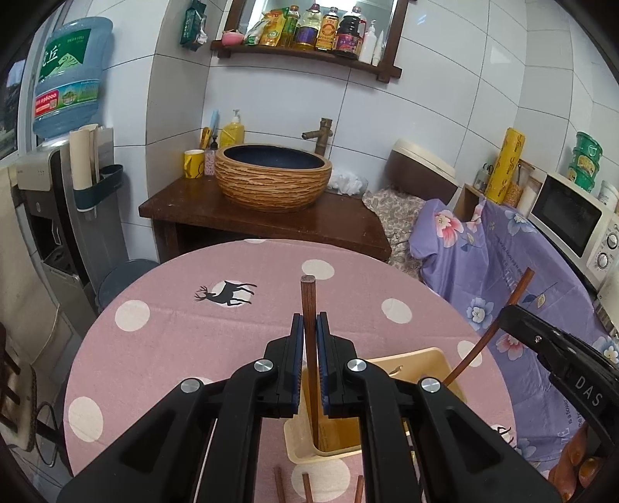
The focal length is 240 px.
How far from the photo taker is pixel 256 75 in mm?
733

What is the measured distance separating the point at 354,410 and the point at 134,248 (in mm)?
1001

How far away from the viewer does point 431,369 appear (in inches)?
7.68

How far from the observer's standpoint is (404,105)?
786mm

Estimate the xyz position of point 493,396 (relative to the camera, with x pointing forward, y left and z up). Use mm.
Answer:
(293, -347, -259)

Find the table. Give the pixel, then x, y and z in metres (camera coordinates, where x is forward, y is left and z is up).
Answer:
(163, 348), at (0.285, 0.218, -0.132)

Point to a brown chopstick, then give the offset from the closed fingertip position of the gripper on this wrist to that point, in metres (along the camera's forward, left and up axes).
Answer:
(308, 298), offset (-0.017, 0.000, 0.016)

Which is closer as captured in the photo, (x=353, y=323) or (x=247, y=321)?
(x=247, y=321)

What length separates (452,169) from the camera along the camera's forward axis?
0.777 m

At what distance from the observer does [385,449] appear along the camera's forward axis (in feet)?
0.133

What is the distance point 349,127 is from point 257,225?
0.601m

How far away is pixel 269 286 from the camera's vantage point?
441mm

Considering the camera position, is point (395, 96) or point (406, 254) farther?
point (395, 96)

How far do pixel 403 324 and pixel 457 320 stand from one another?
6.21 inches

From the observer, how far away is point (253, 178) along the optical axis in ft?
1.906

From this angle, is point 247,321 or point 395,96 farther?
point 395,96

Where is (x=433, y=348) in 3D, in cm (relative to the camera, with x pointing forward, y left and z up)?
(19.2, -11.7, -8.3)

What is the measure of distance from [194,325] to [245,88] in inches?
36.32

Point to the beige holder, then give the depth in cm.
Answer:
[422,362], 19.7 cm

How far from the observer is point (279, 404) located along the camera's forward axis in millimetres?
62
